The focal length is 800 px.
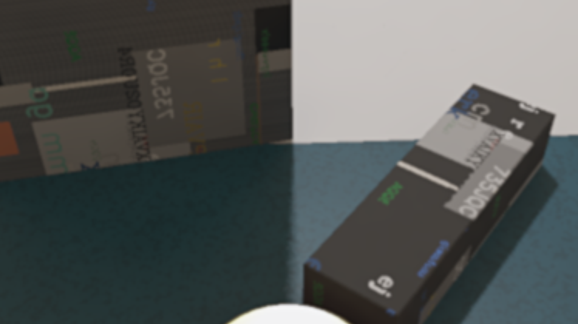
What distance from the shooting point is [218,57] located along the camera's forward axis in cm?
46.1

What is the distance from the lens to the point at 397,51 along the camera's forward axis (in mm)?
590

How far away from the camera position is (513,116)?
46.9 cm

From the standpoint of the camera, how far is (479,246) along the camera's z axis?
1.460 feet

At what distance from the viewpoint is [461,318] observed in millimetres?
410

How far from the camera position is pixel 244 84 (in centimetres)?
47.8

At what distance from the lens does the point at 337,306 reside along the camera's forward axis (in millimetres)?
389

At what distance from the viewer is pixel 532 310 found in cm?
41.4

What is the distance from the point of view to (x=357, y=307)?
379mm
